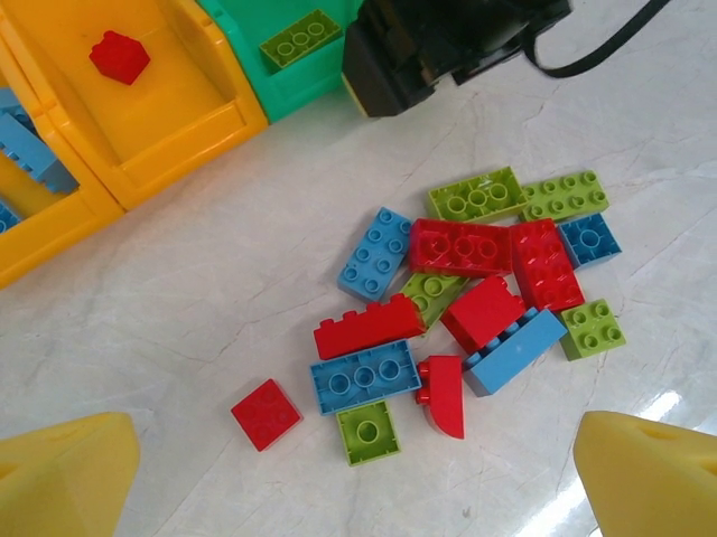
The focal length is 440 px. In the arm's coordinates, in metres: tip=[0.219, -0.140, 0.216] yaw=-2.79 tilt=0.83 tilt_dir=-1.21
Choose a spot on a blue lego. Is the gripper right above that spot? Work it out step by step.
Blue lego: at (365, 376)
Spot straight below the gripper: (359, 439)
Error right in the picture ≈ 0.004 m
Error up in the picture ≈ 0.037 m
Picture right, in the arm's axes = (cos(yaw), sin(yaw)) = (cos(-2.79), sin(-2.79)) = (-0.939, -0.344)
Picture up, in the arm's axes = (-sin(yaw), cos(yaw)) = (0.344, -0.939)
Move = error right × picture right + error up × picture up = 0.004 × (-0.939, -0.344) + 0.037 × (0.344, -0.939) = (0.009, -0.036) m
Target = tip + move = (0.219, -0.140) + (0.009, -0.036) = (0.228, -0.176) m
Length of the move = √(0.009² + (-0.036)²) = 0.037 m
Lined up (within 0.02 m)? 0.037 ≥ 0.02, so no
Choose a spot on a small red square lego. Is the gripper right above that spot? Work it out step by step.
Small red square lego: at (266, 413)
Spot straight below the gripper: (359, 439)
Error right in the picture ≈ -0.057 m
Error up in the picture ≈ 0.015 m
Picture right, in the arm's axes = (cos(yaw), sin(yaw)) = (cos(-2.79), sin(-2.79)) = (-0.939, -0.344)
Picture up, in the arm's axes = (-sin(yaw), cos(yaw)) = (0.344, -0.939)
Move = error right × picture right + error up × picture up = -0.057 × (-0.939, -0.344) + 0.015 × (0.344, -0.939) = (0.059, 0.006) m
Target = tip + move = (0.219, -0.140) + (0.059, 0.006) = (0.278, -0.134) m
Length of the move = √(0.059² + 0.006²) = 0.059 m
Lined up (within 0.02 m)? 0.059 ≥ 0.02, so no
